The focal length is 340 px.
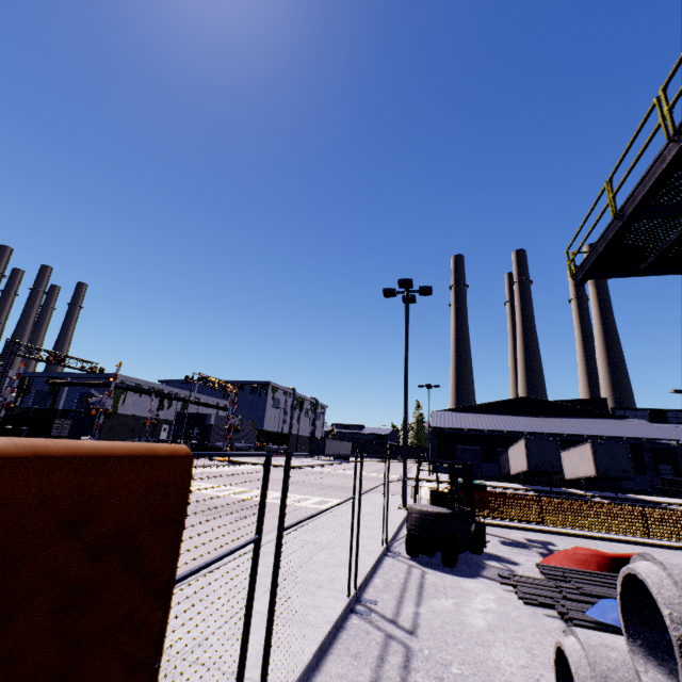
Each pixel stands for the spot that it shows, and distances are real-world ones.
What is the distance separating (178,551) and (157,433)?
68009 millimetres

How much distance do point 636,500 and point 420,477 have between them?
17146mm

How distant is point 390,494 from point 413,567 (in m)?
11.5

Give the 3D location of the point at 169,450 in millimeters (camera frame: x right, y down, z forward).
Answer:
(-874, 558, 1743)

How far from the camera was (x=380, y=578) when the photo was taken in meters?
6.65

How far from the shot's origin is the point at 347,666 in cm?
388

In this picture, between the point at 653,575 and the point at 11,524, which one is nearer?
the point at 11,524

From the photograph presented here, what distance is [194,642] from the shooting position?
387 centimetres

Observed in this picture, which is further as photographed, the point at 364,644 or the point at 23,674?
the point at 364,644

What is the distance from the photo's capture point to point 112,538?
1.37 metres

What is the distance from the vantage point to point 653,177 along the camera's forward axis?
649 cm

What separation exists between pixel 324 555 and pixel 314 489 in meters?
13.8

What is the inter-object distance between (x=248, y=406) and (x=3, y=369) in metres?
53.1

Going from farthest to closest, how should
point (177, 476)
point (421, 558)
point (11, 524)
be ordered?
point (421, 558)
point (177, 476)
point (11, 524)

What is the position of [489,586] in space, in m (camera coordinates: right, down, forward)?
(2.89, 4.78, 6.64)

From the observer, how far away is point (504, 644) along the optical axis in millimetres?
4598

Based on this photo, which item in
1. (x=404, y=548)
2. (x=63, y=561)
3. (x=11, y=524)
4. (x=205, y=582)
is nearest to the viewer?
(x=11, y=524)

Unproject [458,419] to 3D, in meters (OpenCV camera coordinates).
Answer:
(14.95, 9.94, 43.28)

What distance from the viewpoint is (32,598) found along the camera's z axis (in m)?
1.09

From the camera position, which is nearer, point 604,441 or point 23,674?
point 23,674

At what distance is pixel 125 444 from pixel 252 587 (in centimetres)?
198

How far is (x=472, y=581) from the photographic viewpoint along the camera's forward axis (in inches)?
270

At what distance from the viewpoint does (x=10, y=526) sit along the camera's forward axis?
1035mm
